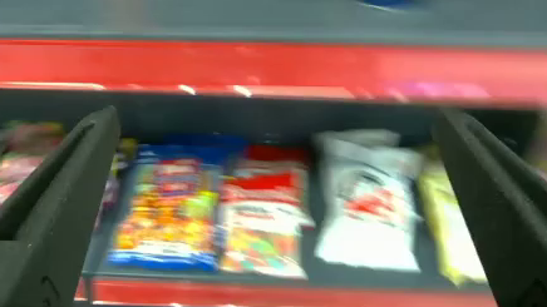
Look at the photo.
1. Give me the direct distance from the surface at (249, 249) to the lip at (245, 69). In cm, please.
The 3D distance between the surface at (249, 249) and the lip at (245, 69) comes to 40 centimetres.
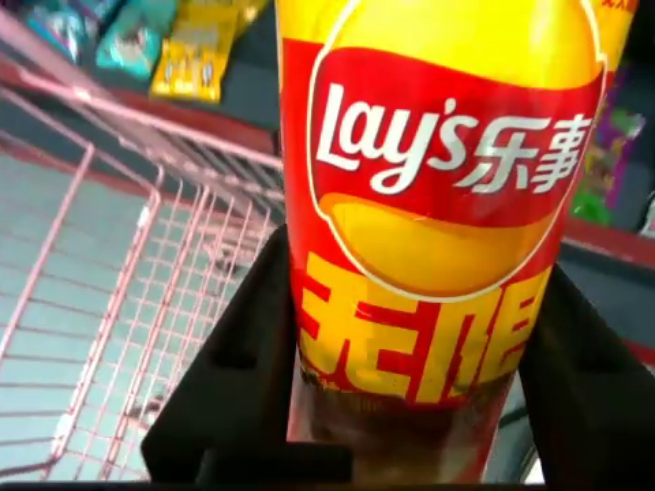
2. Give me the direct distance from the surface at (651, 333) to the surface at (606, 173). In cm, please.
The 3D distance between the surface at (651, 333) and the surface at (606, 173) comes to 56 centimetres.
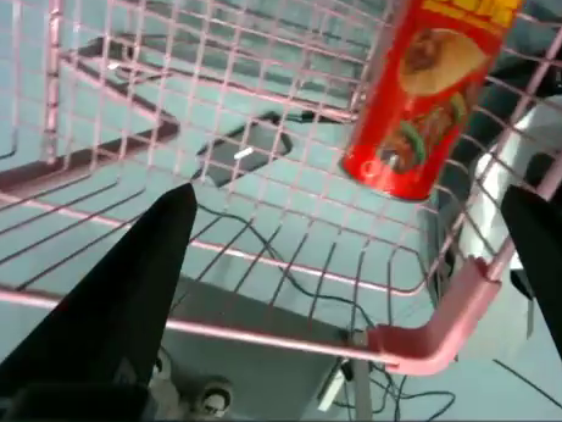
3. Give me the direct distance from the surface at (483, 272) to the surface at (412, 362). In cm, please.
The 3D distance between the surface at (483, 272) and the surface at (412, 362) comes to 7 centimetres.
